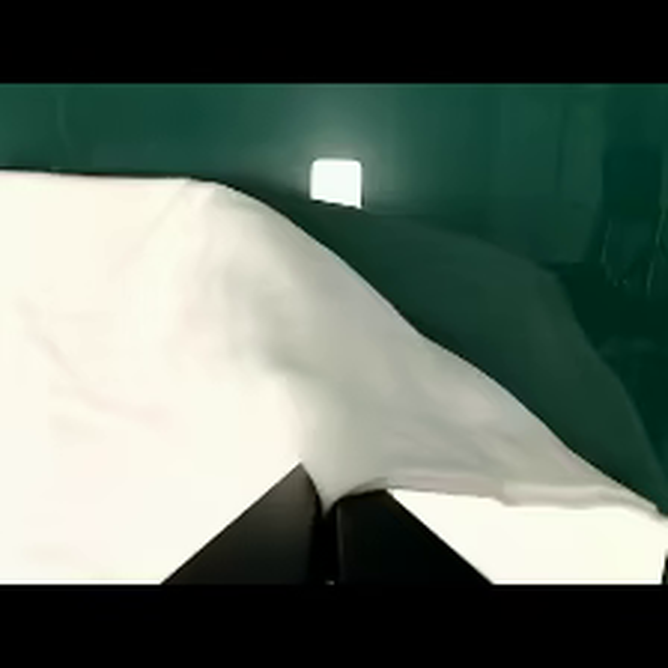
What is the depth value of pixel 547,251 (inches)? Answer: roughly 10.3 inches
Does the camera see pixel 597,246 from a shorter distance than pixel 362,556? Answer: no
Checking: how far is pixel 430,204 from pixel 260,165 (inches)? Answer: roughly 2.9 inches
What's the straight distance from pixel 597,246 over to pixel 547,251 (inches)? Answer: roughly 0.7 inches
